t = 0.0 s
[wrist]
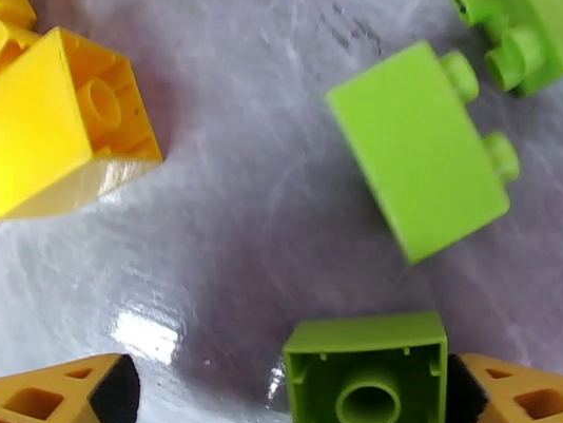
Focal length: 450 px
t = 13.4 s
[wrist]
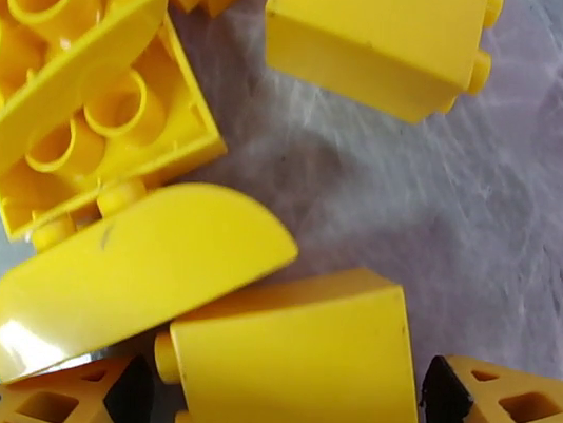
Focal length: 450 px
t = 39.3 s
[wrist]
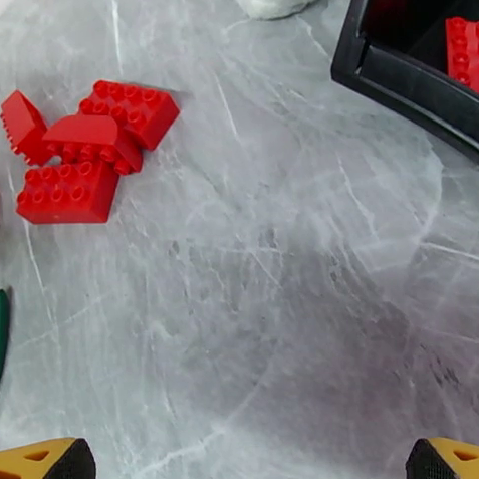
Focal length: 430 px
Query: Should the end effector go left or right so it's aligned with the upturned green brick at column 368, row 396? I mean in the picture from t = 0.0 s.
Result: right
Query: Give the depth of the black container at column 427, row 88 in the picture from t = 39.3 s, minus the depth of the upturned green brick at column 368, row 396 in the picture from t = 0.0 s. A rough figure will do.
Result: 88 mm
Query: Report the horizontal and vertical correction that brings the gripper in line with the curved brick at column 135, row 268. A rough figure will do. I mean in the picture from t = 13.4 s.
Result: left by 26 mm; up by 39 mm
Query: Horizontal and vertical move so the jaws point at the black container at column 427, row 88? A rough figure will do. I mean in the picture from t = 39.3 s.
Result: right by 80 mm; up by 75 mm
